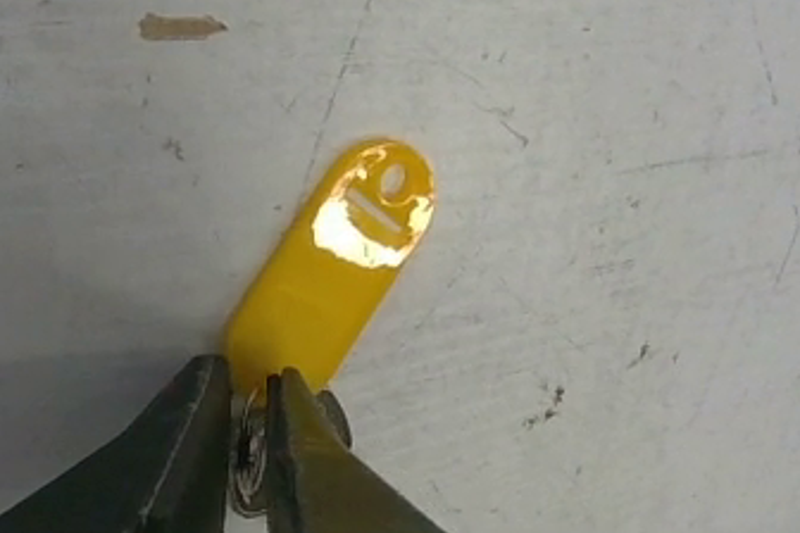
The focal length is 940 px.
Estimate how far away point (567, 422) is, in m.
0.20
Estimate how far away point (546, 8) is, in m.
0.16
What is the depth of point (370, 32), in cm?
14.3
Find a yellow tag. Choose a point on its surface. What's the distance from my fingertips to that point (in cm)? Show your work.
Where the fingertips would meet: pixel (244, 382), depth ≈ 14.9 cm
Yellow tag: pixel (332, 270), depth ≈ 15.3 cm
Forward = object depth - fingertip depth = 15.3 - 14.9 = 0.4 cm
Right of the fingertips ≈ 1.4 cm
Down from the fingertips ≈ -1.8 cm
Straight-line distance = sqrt(forward^2 + right^2 + down^2) = sqrt(0.4^2 + 1.4^2 + (-1.8)^2) = 2.3 cm
